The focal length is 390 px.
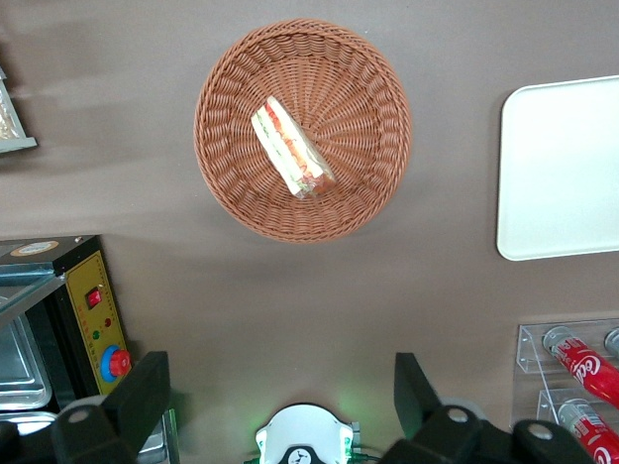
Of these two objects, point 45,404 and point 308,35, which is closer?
point 308,35

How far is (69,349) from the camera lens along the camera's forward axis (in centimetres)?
54.6

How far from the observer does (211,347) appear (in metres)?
0.693

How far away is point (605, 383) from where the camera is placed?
543 mm

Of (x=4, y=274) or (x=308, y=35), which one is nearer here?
(x=308, y=35)

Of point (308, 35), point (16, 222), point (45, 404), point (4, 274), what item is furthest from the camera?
point (16, 222)

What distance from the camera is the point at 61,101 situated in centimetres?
56.4

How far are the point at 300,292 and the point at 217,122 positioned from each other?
30.3cm

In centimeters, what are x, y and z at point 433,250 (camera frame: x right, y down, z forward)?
(20.1, 3.0, 62.2)

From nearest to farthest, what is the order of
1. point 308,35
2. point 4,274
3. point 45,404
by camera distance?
1. point 308,35
2. point 4,274
3. point 45,404

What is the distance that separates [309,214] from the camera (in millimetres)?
588

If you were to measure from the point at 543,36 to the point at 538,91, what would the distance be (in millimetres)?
71

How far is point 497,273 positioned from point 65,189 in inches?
27.94

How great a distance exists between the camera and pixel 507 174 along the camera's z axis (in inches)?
22.74

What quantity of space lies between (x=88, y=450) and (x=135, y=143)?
1.863 feet

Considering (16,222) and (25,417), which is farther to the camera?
(16,222)

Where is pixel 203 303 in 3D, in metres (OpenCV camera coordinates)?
(-0.183, 0.124, 0.665)

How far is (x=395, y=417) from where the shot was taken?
2.403 ft

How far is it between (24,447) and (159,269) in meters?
0.575

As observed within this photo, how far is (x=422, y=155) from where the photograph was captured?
0.574 m

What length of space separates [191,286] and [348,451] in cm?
43.6

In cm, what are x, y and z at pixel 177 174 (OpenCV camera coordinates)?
(-20.3, -8.9, 59.4)

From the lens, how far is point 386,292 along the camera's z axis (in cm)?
64.8
